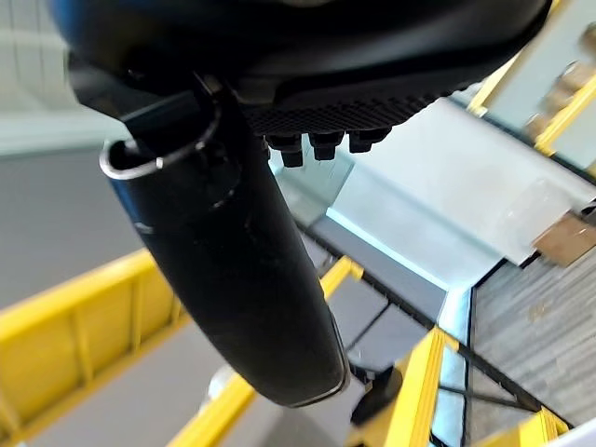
**Between the surface at (x=155, y=94) and the surface at (x=323, y=344), what's the distance?**
about 7.3 cm

**Between the surface at (x=310, y=110) and the surface at (x=358, y=114), what's the distance?**
about 1.1 cm

**Between the surface at (x=556, y=324) and the surface at (x=204, y=257), what's the distance?**
about 218.2 cm

**Depth of the surface at (x=358, y=114) from the viewer?**
about 6.4 cm

**What's the distance to the surface at (x=278, y=387) from the camera position?**
about 8.4 cm

**Please tell me the depth of the surface at (x=155, y=94) as seen from the camera.**
about 4.9 cm

